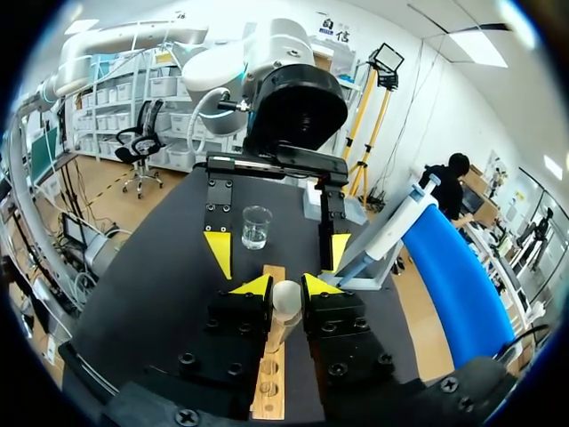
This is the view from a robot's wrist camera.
What's the range from the camera to the test tube seen at x=286, y=300 (mm)?
89

How far do you reckon the pipette seen at x=391, y=230 is from pixel x=211, y=209 (mm)?
219

Find the distance between the pipette seen at x=391, y=230 and the camera. Report lengths in mm.
223

Please report the distance between the lens and pixel x=198, y=269. Report lengths in mm.
343

How much larger is the depth of pixel x=151, y=181 than that of pixel x=188, y=296 (mm)?
1497

Depth of pixel x=376, y=116 from the viewer (mm)?
1951

